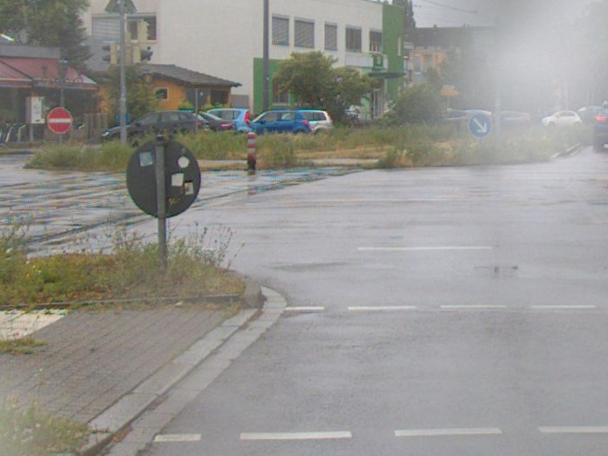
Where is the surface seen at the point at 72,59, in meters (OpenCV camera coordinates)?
(-10.79, -7.58, 70.33)

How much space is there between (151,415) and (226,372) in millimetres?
1315

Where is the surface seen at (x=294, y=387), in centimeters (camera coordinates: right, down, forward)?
(-5, 81, 803)

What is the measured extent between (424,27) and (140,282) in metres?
24.9

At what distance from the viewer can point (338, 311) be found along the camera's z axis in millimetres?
10744

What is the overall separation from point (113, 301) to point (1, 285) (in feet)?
4.11

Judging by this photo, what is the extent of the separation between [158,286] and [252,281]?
2.35 ft

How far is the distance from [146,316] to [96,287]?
1102 mm

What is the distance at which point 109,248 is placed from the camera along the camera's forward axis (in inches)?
456

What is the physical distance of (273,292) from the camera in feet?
38.9

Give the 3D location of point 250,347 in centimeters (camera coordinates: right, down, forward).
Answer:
(-32, 71, 948)

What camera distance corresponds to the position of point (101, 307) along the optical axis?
10.9 m

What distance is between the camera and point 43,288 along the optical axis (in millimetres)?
11347

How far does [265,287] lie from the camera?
446 inches

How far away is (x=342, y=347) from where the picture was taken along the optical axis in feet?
30.8

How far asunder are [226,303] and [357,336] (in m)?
1.56

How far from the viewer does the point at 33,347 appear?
359 inches

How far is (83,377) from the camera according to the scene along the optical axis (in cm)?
823
